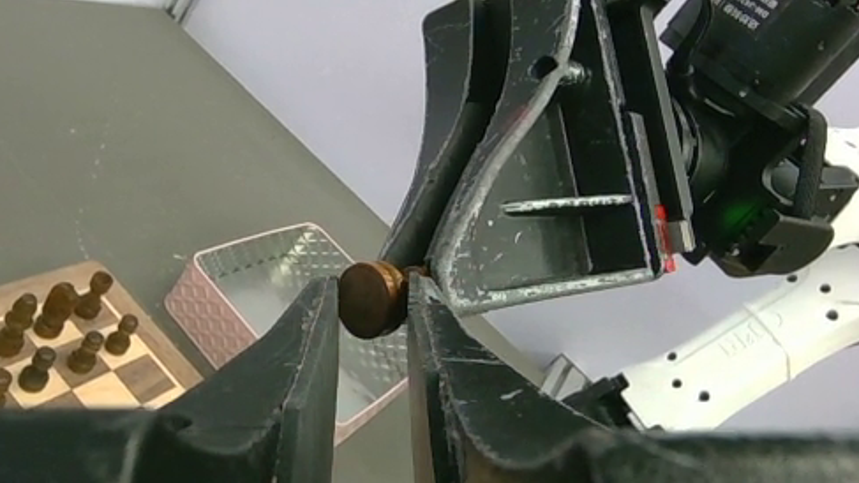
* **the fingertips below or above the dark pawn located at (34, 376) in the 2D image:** above
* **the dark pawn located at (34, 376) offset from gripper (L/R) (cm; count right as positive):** -18.8
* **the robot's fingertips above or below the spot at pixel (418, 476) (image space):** above
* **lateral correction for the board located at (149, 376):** left
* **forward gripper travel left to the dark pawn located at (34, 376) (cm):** 9.0
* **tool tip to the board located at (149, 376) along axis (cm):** 11.8
